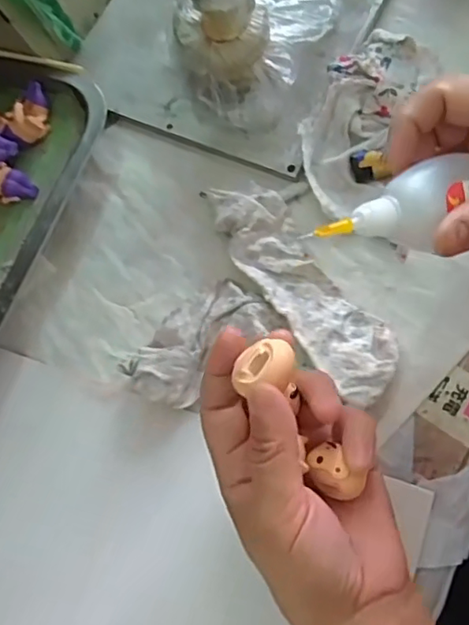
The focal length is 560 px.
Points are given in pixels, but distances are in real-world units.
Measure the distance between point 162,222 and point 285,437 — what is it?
0.202 m

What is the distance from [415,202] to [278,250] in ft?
0.464

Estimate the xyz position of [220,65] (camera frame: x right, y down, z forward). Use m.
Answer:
(-0.008, -0.167, 0.368)

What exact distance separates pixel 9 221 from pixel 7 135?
0.195ft

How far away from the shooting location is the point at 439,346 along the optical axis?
1.089ft

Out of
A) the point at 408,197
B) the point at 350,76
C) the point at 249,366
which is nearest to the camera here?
the point at 408,197

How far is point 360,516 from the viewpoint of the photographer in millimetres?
267

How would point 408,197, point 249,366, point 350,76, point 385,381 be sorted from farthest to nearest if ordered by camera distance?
1. point 350,76
2. point 385,381
3. point 249,366
4. point 408,197

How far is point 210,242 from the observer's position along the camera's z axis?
380mm

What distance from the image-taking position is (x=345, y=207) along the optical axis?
14.25 inches

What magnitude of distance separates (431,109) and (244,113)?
0.581ft

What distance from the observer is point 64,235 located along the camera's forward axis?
411 mm

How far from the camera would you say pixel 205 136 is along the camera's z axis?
1.295 ft

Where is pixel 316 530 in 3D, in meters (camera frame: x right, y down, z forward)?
(0.037, 0.092, 0.244)

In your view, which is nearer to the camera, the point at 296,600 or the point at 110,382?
the point at 296,600

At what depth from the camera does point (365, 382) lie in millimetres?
323

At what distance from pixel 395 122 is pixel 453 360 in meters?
0.159

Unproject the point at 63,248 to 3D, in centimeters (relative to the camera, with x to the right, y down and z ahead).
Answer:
(-11.2, -4.6, 40.9)

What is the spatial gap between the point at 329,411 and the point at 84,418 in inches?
6.81

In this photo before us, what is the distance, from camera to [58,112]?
0.423 meters

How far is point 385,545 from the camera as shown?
26.0 cm

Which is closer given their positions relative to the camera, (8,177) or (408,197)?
(408,197)
